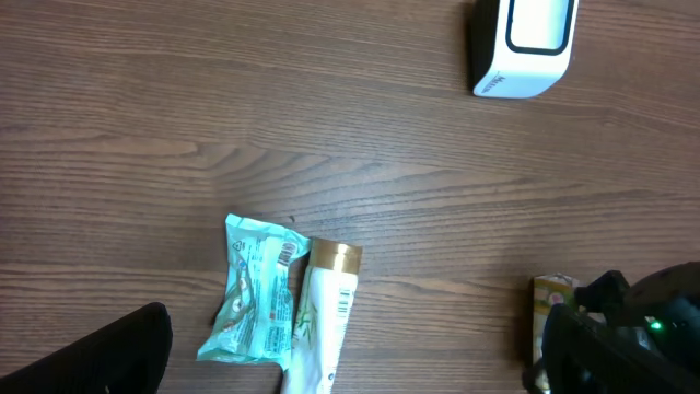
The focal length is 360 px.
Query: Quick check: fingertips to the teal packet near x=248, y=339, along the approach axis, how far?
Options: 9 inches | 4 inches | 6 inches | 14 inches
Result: 6 inches
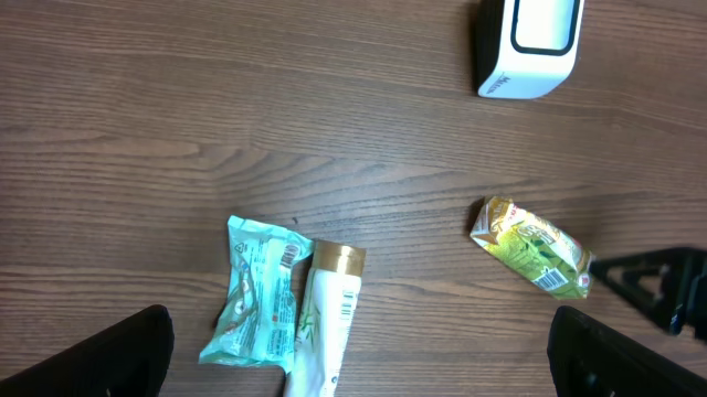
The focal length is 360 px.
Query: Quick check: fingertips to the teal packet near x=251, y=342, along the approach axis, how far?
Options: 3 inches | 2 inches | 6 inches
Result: 6 inches
